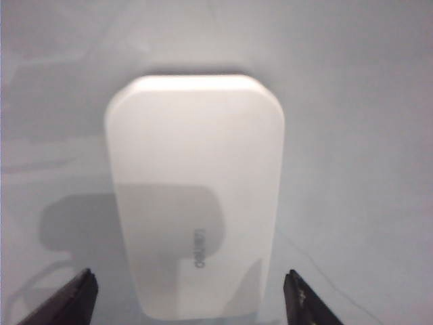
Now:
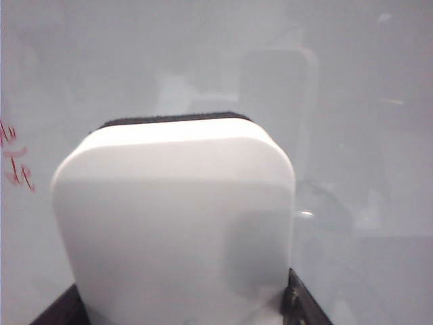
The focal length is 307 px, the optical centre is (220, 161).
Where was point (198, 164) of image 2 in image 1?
moved
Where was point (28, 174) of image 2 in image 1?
out of view
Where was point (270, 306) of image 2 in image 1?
moved
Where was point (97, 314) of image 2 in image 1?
moved
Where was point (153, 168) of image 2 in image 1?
moved
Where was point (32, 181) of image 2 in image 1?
out of view
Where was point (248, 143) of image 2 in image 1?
moved
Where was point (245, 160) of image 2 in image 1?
moved
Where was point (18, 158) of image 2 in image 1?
out of view
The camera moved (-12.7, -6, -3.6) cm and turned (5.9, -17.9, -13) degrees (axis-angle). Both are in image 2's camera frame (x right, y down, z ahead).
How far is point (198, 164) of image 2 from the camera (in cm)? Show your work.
In image 1: it moved, so can't triangulate
Depth by eye ~ 7.2 cm
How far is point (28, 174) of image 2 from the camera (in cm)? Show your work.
In image 1: out of view, so can't triangulate
Depth by eye ~ 22.9 cm
